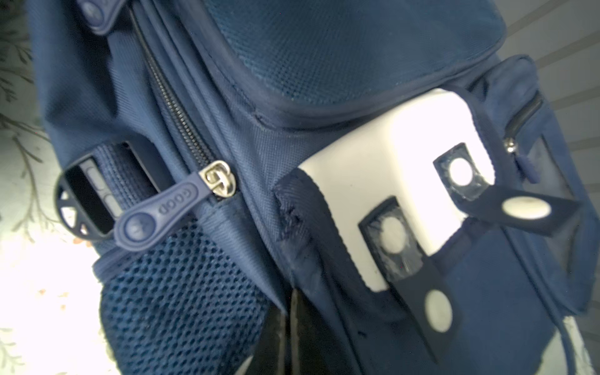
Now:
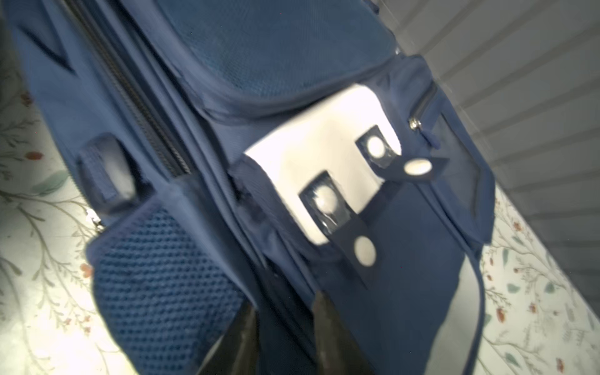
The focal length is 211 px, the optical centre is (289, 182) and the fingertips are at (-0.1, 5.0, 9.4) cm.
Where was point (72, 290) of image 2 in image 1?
[55, 254]
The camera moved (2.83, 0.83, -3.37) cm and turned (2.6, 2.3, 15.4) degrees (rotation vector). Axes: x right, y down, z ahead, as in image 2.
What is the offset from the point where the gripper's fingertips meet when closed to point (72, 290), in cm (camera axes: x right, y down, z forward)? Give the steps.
In image 1: (55, 254)
Lens distortion: small
Without the rotation = (55, 254) rotated by (-2.6, -2.3, -15.4) degrees = (61, 334)
Parallax in y = 334 − 290 = 44 px
Pixels from centre = 334 − 182 = 152 px
Depth = (focal length × move down − pixels from centre × move ahead) / parallax = (211 × 0.83 − 152 × (-3.37)) / 44 = (175.13 − (-512.24)) / 44 = 687.37 / 44 = 15.6 cm
Right of the camera ≈ -16.1 cm
Down from the camera ≈ 7.5 cm
Offset = (right, down, depth) − fingertips = (-16.1, 7.5, 15.6) − (-0.1, 5.0, 9.4) = (-16.0, 2.5, 6.2) cm
Between the fingers? no
